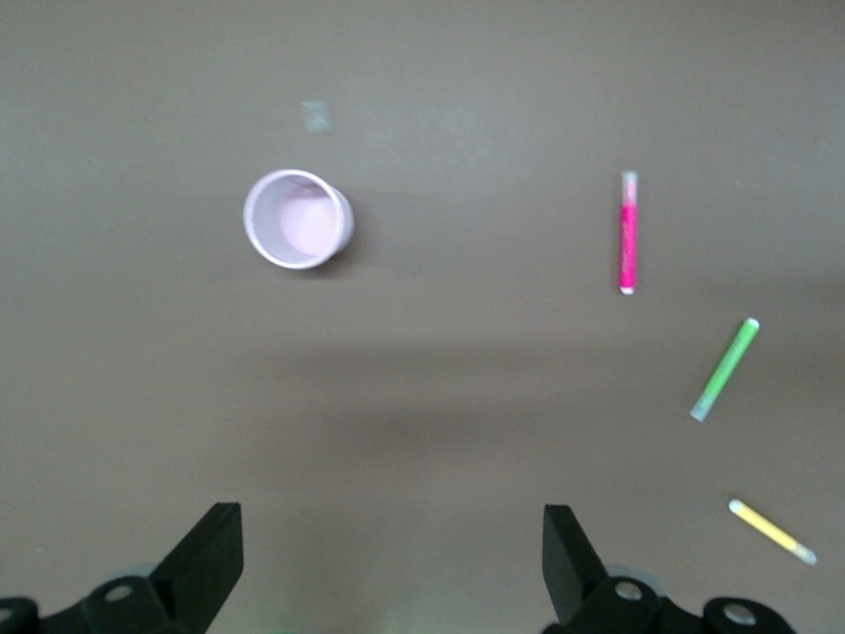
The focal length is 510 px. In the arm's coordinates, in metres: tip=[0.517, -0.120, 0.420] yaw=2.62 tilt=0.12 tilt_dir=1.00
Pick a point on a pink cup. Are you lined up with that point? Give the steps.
Pink cup: at (300, 219)
Where the gripper would land: (419, 299)
Gap right in the image ≈ -0.127 m
Gap up in the image ≈ 0.093 m
Image right, in the arm's axes = (cos(yaw), sin(yaw)) = (cos(2.62), sin(2.62)) = (-0.867, 0.498)
Image up, in the arm's axes = (-sin(yaw), cos(yaw)) = (-0.498, -0.867)
Move = gap right × image right + gap up × image up = -0.127 × (-0.867, 0.498) + 0.093 × (-0.498, -0.867) = (0.064, -0.144) m
New position = tip + move = (0.517, -0.120) + (0.064, -0.144) = (0.581, -0.264) m
Length of the move = √(0.064² + (-0.144)²) = 0.158 m
Lined up (within 0.02 m)? 0.158 ≥ 0.02, so no
